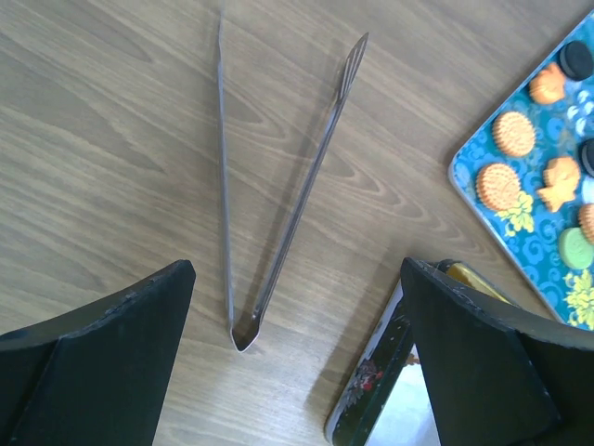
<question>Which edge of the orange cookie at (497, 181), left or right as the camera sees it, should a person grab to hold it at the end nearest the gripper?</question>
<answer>left</answer>
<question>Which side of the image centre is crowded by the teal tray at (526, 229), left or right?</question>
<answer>right</answer>
